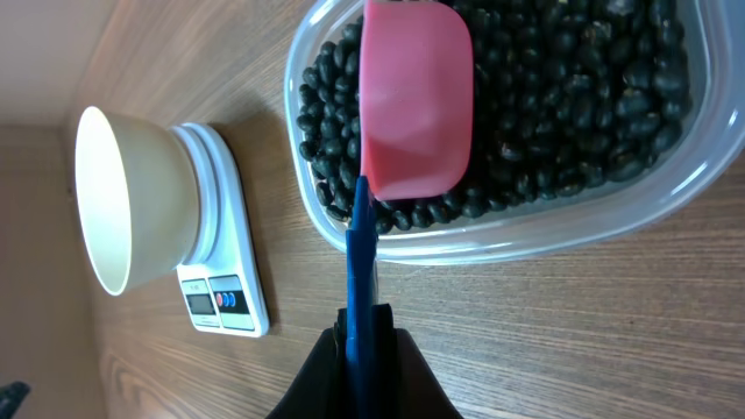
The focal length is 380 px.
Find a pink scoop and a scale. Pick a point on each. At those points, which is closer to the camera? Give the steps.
Pink scoop: at (417, 56), depth ≈ 12.1 cm
Scale: at (218, 275), depth ≈ 36.8 cm
Depths: 12.1 < 36.8
Answer: pink scoop
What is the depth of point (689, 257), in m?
0.145
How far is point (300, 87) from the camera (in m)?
0.176
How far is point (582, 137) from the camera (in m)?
0.136
